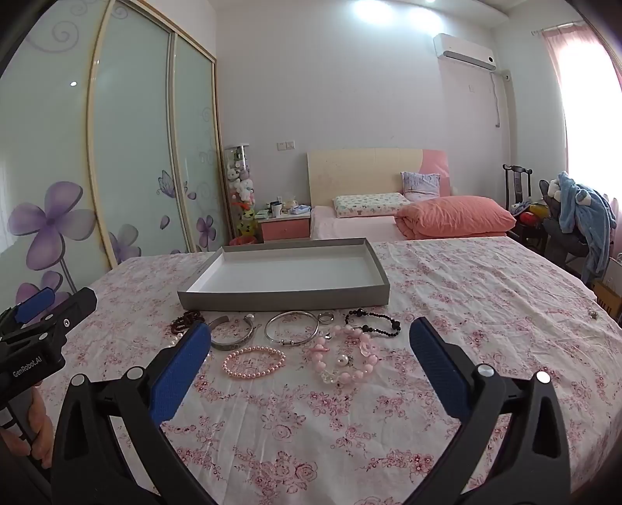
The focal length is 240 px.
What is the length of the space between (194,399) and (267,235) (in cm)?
201.0

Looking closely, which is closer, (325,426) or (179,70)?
(325,426)

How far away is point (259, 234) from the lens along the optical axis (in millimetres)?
2266

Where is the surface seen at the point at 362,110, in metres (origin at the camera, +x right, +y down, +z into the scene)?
(0.521, -1.405, 2.050)

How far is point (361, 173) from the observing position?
2202 millimetres

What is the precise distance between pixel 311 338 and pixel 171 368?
0.750 feet

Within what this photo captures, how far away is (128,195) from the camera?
999 millimetres

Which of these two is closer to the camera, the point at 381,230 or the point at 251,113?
the point at 381,230

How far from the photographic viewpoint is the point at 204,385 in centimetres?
21.1

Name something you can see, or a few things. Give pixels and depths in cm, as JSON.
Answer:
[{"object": "floral cloth", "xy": [467, 311], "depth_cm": 28.2}, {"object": "grey tray", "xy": [284, 297], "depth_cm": 32.6}]

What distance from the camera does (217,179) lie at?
216.7cm

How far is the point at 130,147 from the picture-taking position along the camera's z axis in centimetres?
96.8

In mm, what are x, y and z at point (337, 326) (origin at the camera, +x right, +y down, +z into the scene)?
(33, 91, 283)

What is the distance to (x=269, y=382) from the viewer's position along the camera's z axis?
219 millimetres

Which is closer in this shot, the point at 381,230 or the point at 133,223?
the point at 133,223

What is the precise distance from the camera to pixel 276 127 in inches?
84.04

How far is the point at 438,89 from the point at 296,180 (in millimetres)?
1916

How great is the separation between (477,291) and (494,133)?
2991 mm
